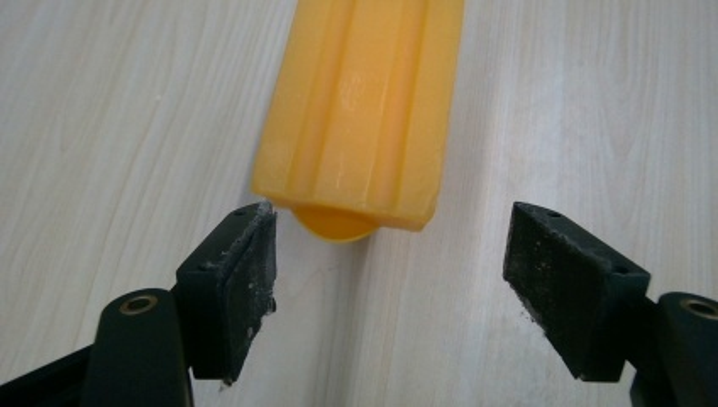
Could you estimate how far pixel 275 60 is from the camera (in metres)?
0.254

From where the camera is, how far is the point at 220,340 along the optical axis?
70mm

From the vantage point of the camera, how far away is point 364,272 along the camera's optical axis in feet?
0.695

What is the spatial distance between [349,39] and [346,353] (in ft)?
0.518

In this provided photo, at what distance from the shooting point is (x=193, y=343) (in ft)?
0.232

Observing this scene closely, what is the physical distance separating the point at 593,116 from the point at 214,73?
25.2 centimetres

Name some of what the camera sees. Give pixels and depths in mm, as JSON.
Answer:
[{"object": "rounded orange lip", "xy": [334, 223], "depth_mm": 152}]

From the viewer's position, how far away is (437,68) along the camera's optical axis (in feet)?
0.472

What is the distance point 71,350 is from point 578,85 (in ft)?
1.143

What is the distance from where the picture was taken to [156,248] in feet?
0.730

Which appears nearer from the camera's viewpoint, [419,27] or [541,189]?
[419,27]

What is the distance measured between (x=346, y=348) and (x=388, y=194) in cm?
10.9

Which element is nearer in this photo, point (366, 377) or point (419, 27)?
point (419, 27)

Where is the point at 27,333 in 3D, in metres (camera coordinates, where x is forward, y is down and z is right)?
(0.214, 0.076, -0.193)

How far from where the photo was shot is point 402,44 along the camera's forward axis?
14.8 centimetres

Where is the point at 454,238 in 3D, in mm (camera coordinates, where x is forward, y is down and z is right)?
(215, 21, 57)

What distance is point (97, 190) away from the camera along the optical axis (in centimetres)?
23.5

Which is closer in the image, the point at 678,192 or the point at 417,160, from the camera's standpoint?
the point at 417,160
